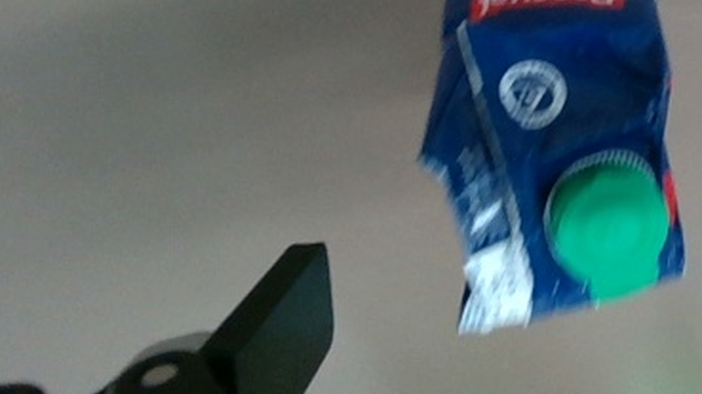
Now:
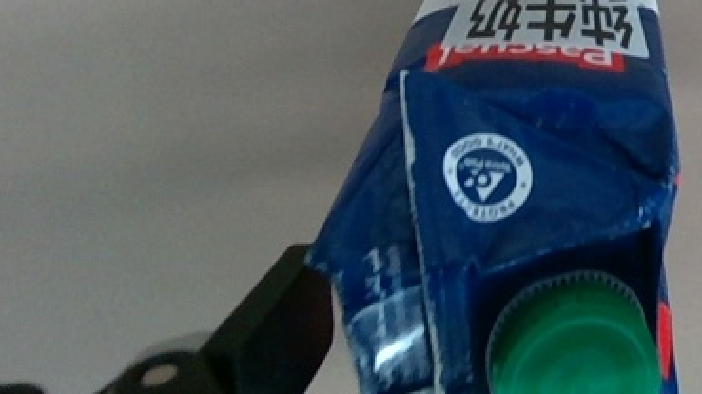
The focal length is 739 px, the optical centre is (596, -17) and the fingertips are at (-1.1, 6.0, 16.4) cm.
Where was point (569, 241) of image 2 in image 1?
[596, 133]
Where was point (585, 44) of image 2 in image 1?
out of view
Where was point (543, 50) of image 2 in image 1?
out of view
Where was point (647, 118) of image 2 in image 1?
[645, 40]
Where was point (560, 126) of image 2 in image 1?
[580, 55]
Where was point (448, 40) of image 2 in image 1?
out of view
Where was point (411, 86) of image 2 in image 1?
[470, 33]
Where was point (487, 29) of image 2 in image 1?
out of view
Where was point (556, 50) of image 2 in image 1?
out of view
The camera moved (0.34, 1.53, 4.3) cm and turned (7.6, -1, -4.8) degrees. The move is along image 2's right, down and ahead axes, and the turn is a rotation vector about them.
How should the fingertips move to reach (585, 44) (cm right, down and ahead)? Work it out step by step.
In image 1: out of view, so can't triangulate
Depth ≈ 17.7 cm
Right of the camera = (x - centre x) * depth / focal length = (585 - 596) * 17.7 / 739 = -0.3 cm
Down from the camera = (y - centre y) * depth / focal length = (44 - (-17)) * 17.7 / 739 = 1.5 cm
Offset = (right, down, depth) - fingertips = (-0.3, 1.5, 17.7) - (-1.1, 6.0, 16.4) = (0.8, -4.5, 1.3) cm
Is that point where the fingertips would close? no
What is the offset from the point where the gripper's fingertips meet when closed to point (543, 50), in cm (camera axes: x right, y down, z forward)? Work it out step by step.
In image 1: out of view, so can't triangulate
Depth ≈ 17.2 cm
Right of the camera = (x - centre x) * depth / focal length = (543 - 596) * 17.2 / 739 = -1.2 cm
Down from the camera = (y - centre y) * depth / focal length = (50 - (-17)) * 17.2 / 739 = 1.6 cm
Offset = (right, down, depth) - fingertips = (-1.2, 1.6, 17.2) - (-1.1, 6.0, 16.4) = (-0.1, -4.4, 0.8) cm
Is that point where the fingertips would close? no
